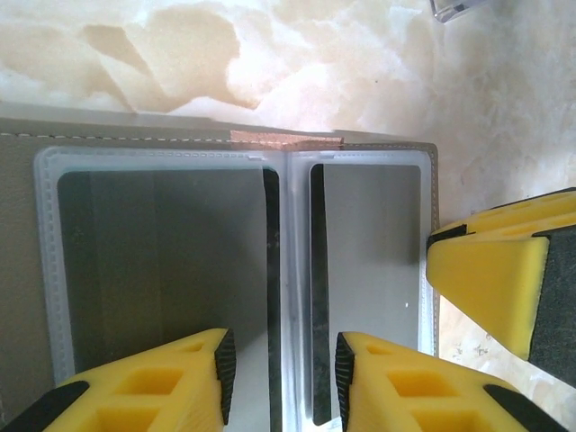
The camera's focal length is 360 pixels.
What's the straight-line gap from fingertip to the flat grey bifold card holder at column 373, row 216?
62 millimetres
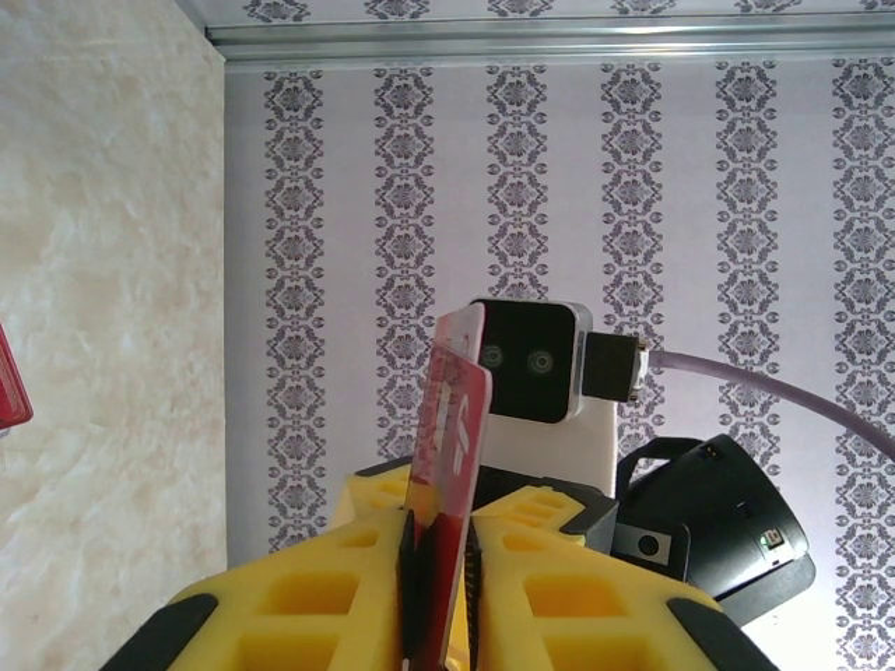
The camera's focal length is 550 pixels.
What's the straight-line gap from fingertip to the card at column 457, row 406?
25 millimetres
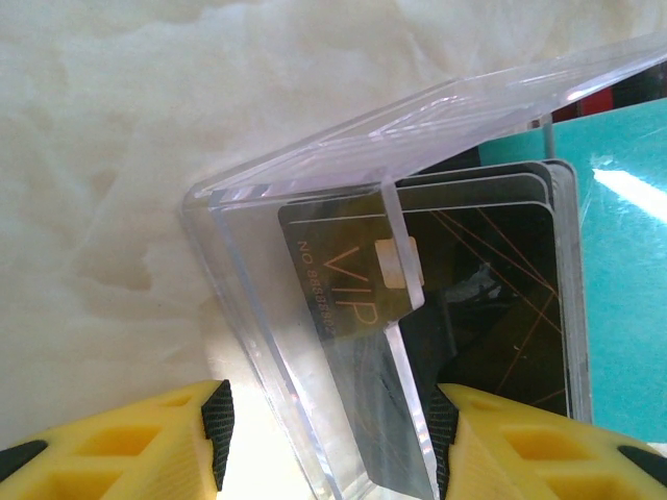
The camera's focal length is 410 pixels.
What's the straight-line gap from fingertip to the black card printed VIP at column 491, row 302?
43 millimetres
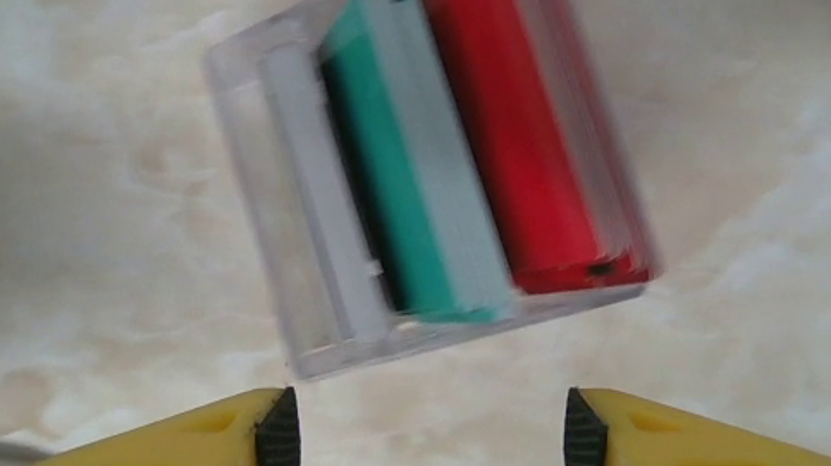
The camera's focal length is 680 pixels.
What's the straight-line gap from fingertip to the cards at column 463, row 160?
85 millimetres
